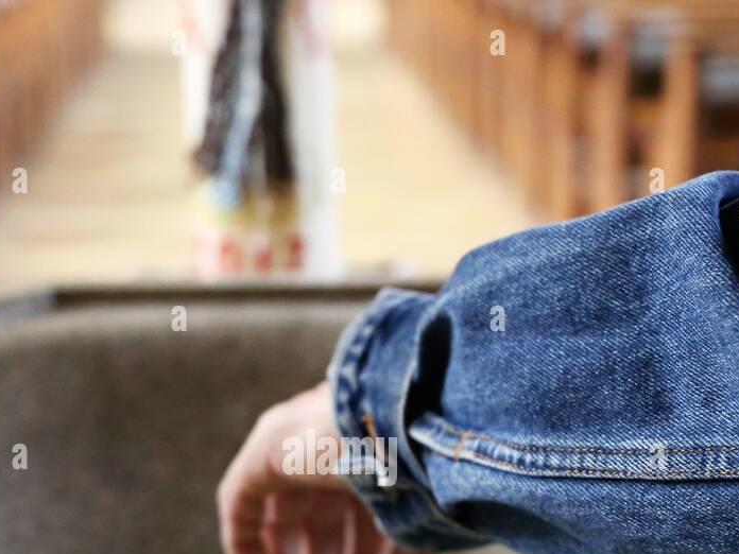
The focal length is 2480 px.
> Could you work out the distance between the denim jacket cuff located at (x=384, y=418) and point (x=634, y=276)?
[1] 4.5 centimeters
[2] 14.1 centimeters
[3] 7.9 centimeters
2
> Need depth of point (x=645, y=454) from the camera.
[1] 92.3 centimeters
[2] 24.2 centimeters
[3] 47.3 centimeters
1
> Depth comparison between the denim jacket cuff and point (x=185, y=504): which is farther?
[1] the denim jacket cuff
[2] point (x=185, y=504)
2
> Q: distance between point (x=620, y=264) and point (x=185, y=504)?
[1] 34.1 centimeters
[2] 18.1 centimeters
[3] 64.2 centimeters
3
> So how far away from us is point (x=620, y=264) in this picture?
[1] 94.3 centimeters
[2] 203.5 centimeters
1
